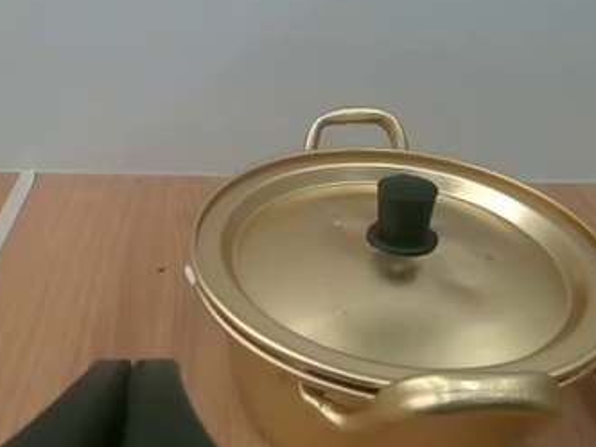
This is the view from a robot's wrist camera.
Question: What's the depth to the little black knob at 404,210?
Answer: 274 millimetres or so.

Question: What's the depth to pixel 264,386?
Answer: 261 millimetres or so.

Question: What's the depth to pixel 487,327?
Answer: 254 millimetres or so.

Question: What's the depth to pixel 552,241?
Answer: 310 millimetres or so.

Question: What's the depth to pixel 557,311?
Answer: 269 millimetres or so.

